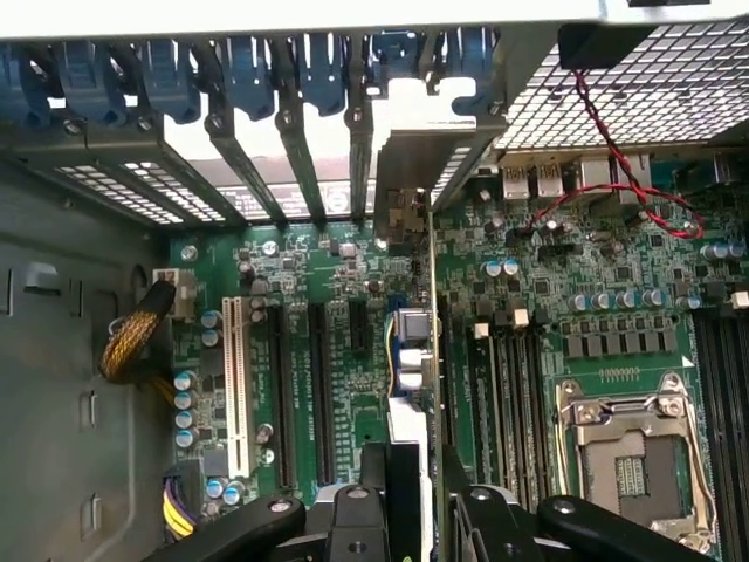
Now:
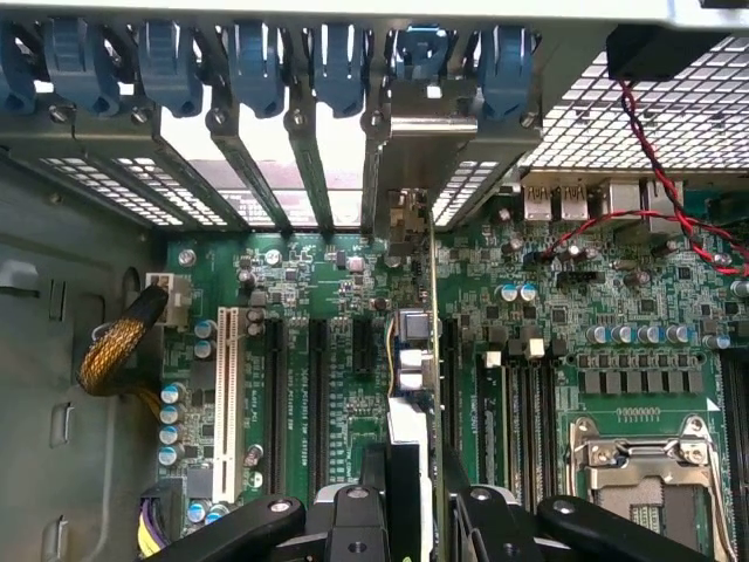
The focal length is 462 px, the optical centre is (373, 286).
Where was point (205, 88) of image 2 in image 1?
[202, 96]
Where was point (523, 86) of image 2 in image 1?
[487, 78]
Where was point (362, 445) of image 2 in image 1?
[364, 418]
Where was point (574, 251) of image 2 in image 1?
[551, 225]
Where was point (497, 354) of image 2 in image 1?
[485, 325]
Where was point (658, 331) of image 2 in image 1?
[634, 296]
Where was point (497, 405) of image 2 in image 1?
[487, 373]
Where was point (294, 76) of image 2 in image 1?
[281, 80]
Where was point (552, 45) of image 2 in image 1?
[511, 40]
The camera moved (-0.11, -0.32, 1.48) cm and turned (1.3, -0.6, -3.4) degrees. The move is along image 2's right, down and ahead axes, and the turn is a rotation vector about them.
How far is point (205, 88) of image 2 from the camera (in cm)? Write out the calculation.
Match in image 1: (202, 96)
Lens distortion: small
Corrected for the turn = (202, 96) rotated by (-1.3, 0.6, 3.4) degrees = (220, 99)
Parallax in x = 220 - 205 = 15 px
Pixels from centre = 220 - 373 = -153 px
Depth = (focal length * move right - pixels from centre * move ahead) / parallax = (462 * (-0.11) - (-153) * 1.48) / 15 = (-50.82 - (-226.44)) / 15 = 175.62 / 15 = 11.7 cm
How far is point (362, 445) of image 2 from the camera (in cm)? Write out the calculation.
Match in image 1: (364, 418)
Lens distortion: small
Corrected for the turn = (364, 418) rotated by (-1.3, 0.6, 3.4) degrees = (361, 429)
Parallax in y = 429 - 445 = -16 px
Pixels from centre = 429 - 286 = 143 px
Depth = (focal length * move down - pixels from centre * move ahead) / parallax = (462 * (-0.32) - 143 * 1.48) / (-16) = (-147.84 - 211.64) / (-16) = -359.48 / (-16) = 22.5 cm
